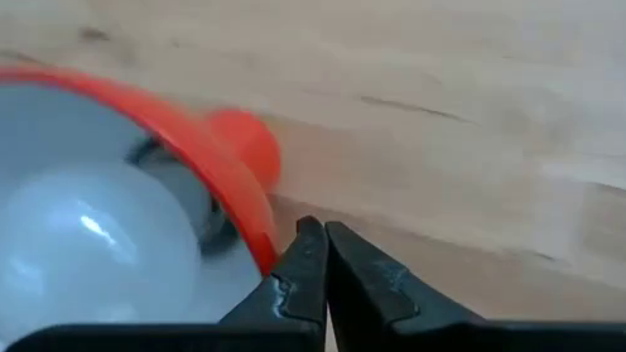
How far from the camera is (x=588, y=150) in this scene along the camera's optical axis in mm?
193

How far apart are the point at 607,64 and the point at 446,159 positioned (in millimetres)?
81

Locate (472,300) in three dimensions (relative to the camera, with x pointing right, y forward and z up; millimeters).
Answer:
(79, 207, -62)

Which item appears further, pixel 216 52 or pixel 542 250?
pixel 216 52

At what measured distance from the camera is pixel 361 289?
7.1 cm

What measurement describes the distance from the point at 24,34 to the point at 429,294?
0.32 meters

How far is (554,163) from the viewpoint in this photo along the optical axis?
0.645 feet

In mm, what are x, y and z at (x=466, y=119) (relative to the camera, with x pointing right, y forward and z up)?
(75, 205, 28)

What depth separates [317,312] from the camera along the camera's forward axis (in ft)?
0.20

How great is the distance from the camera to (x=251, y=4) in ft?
0.75

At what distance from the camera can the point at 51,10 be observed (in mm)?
261

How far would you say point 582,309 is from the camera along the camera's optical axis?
0.20 meters

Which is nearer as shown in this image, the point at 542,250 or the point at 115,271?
the point at 115,271

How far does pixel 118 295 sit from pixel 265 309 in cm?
8.7

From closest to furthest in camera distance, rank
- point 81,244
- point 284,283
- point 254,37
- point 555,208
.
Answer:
point 284,283 → point 81,244 → point 555,208 → point 254,37

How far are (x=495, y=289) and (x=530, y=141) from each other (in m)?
0.07

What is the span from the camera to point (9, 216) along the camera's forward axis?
12.3 centimetres
